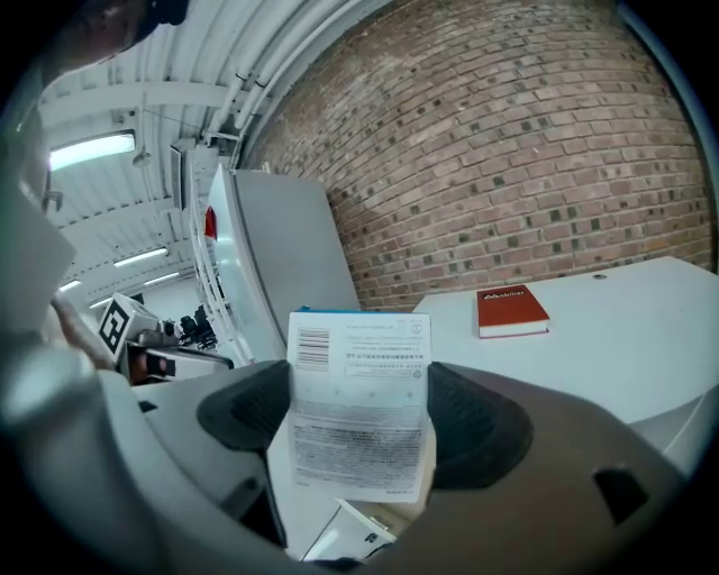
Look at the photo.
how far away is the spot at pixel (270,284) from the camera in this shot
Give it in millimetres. 618 mm.
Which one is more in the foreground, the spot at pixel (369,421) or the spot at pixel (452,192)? The spot at pixel (369,421).
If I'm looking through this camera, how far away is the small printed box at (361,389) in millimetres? 85 mm.
